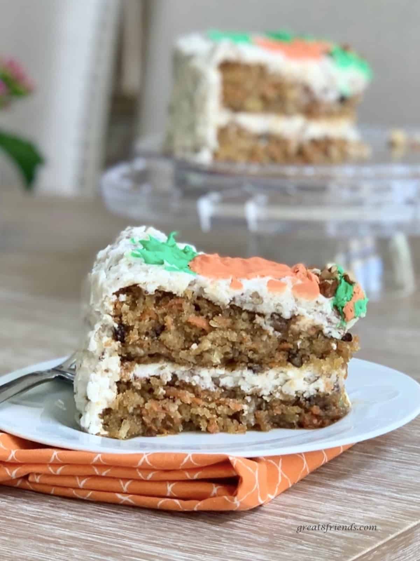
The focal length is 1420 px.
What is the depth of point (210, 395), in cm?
60.3
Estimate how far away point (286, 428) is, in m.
0.597
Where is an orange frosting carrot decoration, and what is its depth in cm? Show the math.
Pixel: (255, 271)
Edges: (190, 261), (318, 284)
Size in pixels = sqrt((318 - 190)**2 + (284 - 261)**2) = 130 px
True size ~ 5.4 cm
Depth = focal length * true size / size in pixels = 1420 * 5.4 / 130 = 59.0 cm
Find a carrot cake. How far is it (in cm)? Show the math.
Pixel: (211, 341)
Edges: (85, 341), (357, 343)
Size in pixels = sqrt((357 - 85)**2 + (343 - 341)**2) = 272 px
True size ~ 11.4 cm
Depth = focal length * true size / size in pixels = 1420 * 11.4 / 272 = 59.5 cm
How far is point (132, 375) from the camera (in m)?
0.600
